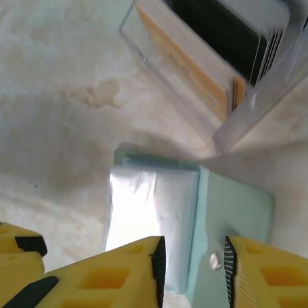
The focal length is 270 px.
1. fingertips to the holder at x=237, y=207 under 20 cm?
Yes.
